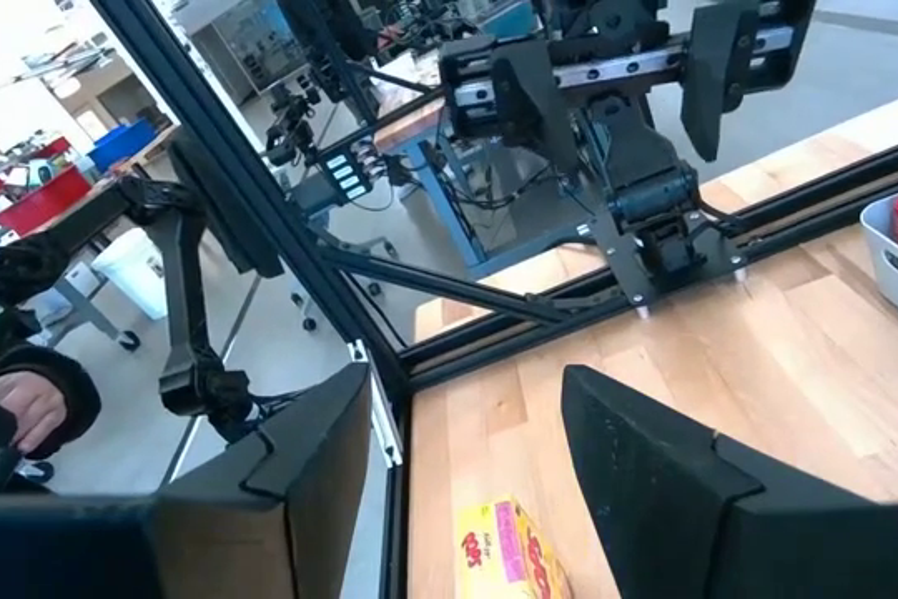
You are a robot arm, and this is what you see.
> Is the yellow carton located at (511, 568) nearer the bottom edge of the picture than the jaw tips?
yes
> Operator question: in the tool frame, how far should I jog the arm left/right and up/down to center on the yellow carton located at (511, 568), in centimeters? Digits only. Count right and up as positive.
[+4.4, -21.4]
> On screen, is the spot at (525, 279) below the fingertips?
no
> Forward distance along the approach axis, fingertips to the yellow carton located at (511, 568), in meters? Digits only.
0.153
